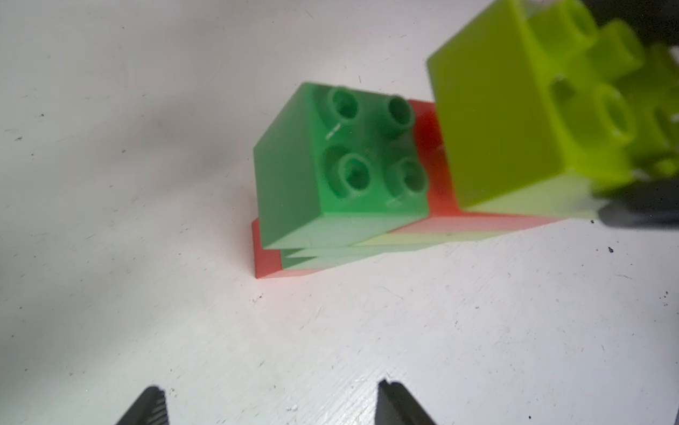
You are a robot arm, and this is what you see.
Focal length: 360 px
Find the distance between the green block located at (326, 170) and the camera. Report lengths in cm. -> 8.3 centimeters.
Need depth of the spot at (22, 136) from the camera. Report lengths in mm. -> 154 millimeters.
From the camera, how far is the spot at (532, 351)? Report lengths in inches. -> 12.5 inches.
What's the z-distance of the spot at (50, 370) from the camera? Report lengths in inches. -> 5.6 inches.
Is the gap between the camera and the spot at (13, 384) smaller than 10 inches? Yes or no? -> Yes.
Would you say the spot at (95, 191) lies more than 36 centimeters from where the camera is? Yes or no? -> No.
